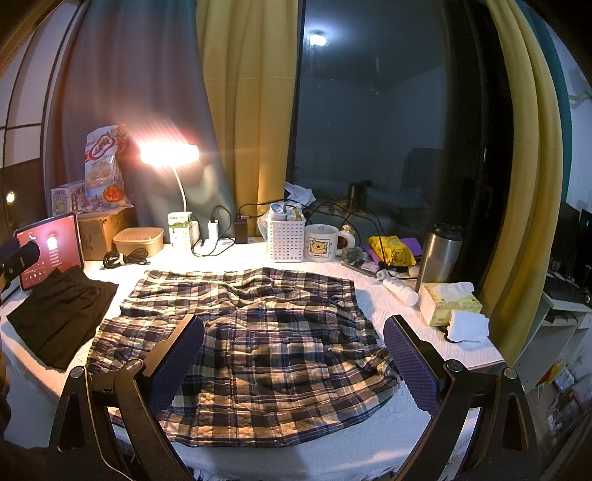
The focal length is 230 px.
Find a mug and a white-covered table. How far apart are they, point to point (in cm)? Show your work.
Mug: pixel (322, 242), depth ≈ 59.4 cm
White-covered table: pixel (374, 303), depth ≈ 43.8 cm
Difference in the image plane ≈ 15.9 cm
Depth difference = 59.4 - 43.8 = 15.6 cm
Distance = sqrt(difference in the image plane^2 + depth difference^2) = sqrt(15.9^2 + 15.6^2) = 22.3 cm
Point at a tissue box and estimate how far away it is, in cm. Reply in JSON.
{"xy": [450, 306], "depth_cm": 33.4}
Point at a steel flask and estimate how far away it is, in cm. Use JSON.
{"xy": [440, 251], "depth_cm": 40.1}
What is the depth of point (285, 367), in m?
0.271
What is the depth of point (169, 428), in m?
0.167
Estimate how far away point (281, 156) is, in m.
0.555
